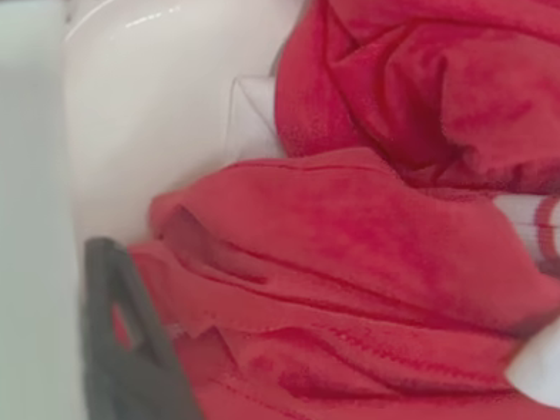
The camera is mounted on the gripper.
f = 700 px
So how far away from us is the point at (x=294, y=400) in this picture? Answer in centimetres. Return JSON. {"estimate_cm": 20.4}
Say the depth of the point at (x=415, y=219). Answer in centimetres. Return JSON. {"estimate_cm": 20.1}
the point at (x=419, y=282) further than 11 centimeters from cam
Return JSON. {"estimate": true}
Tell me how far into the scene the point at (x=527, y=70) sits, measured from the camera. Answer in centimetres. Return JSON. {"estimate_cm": 21.2}
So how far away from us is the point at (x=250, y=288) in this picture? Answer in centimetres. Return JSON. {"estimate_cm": 20.6}
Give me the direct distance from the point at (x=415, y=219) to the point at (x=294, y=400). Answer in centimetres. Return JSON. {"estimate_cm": 5.9}
